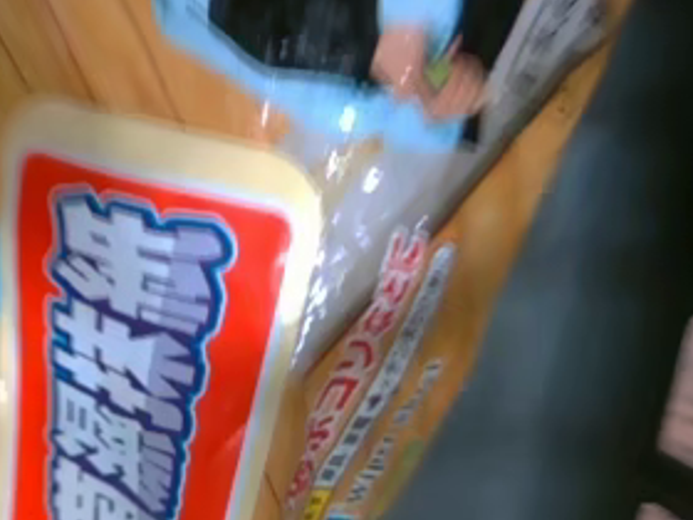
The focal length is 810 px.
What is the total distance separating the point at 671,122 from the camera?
157mm

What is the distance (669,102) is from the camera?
157 millimetres

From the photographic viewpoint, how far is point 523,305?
0.161 meters

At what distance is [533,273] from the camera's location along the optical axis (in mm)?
162

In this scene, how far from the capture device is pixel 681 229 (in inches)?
6.26

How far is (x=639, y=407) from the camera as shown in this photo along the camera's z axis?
164 millimetres

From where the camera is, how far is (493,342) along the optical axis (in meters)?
0.161

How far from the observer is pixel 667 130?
0.158 m

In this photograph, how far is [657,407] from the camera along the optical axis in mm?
163
